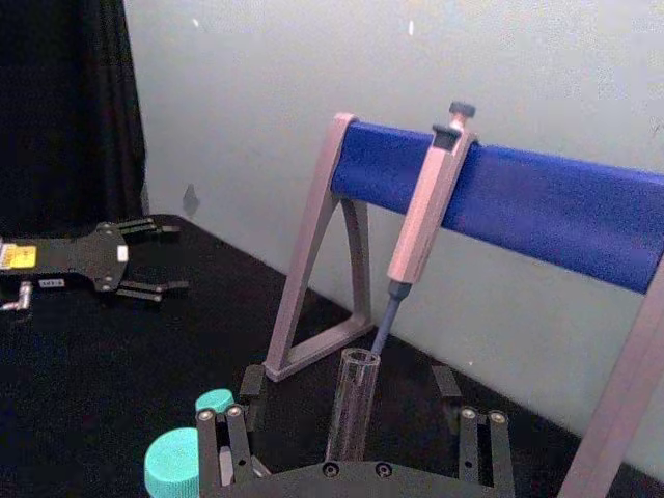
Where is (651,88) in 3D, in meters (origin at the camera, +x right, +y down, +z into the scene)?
(0.243, -0.122, 0.307)

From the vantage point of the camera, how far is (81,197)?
91.6cm

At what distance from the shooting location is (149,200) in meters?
0.978

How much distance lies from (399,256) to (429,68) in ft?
0.766

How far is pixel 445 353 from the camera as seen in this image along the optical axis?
49.1 cm

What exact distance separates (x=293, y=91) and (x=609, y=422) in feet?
1.676

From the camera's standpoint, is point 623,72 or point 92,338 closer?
point 623,72

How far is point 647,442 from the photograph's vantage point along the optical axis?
0.361 m

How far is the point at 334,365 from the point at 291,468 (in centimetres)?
14.3

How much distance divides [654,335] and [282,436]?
11.47 inches

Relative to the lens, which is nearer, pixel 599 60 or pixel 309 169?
pixel 599 60

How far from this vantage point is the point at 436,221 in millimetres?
301

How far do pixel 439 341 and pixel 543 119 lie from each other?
10.59 inches

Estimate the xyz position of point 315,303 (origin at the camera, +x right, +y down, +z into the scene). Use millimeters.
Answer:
(-20, 78, 591)

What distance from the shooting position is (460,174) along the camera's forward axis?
1.001 ft

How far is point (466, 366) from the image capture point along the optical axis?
47.5 centimetres

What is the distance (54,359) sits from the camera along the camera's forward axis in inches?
17.11

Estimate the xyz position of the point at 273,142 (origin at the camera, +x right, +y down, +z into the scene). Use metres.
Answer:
(-0.086, -0.163, 0.625)

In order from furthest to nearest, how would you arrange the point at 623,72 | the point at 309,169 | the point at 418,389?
1. the point at 309,169
2. the point at 418,389
3. the point at 623,72

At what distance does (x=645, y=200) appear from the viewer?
0.232 meters

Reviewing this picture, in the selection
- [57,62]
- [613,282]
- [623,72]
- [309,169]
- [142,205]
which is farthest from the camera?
[142,205]

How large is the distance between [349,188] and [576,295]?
0.768ft

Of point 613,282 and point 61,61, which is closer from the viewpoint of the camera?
point 613,282
